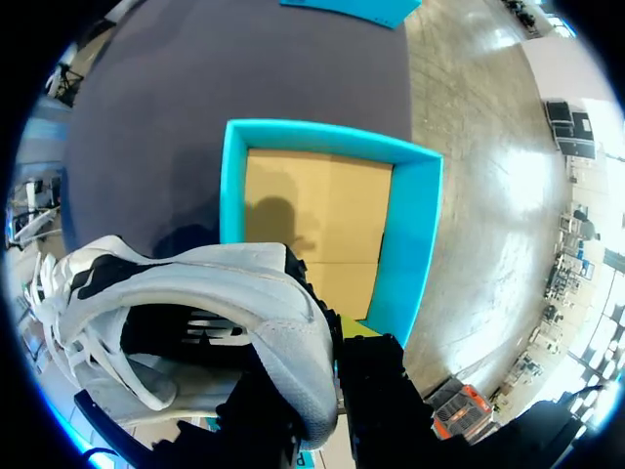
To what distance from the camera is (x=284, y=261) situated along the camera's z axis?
0.397 ft

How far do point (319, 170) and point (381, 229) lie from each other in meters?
0.17

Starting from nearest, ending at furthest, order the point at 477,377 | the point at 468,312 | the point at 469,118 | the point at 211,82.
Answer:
the point at 211,82 → the point at 469,118 → the point at 468,312 → the point at 477,377

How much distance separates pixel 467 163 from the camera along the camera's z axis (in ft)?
4.52

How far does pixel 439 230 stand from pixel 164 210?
166.9 centimetres

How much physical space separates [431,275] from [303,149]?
158.8 cm

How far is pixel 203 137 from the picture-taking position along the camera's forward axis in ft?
0.95

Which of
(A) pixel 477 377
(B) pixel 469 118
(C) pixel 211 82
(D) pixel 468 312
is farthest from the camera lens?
(A) pixel 477 377

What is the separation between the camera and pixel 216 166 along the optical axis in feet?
1.02

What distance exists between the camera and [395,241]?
37.9 centimetres

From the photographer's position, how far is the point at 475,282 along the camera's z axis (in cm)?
178.6

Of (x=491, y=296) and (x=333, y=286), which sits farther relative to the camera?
(x=491, y=296)

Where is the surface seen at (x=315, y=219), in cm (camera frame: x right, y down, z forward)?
(-1.9, -3.8, 37.6)

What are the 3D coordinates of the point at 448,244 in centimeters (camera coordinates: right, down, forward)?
(103.1, 3.8, 152.0)

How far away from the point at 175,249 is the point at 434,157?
48.6 centimetres

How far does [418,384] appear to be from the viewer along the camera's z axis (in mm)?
2061

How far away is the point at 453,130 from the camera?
4.160 ft

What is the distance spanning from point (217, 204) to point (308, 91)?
27.1cm

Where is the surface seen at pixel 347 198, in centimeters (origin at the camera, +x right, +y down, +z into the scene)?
(3.9, -7.8, 38.0)

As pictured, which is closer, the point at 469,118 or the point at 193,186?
the point at 193,186

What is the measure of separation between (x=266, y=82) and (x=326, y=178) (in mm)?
228

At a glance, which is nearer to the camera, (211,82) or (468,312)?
(211,82)

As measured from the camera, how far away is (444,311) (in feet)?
5.70
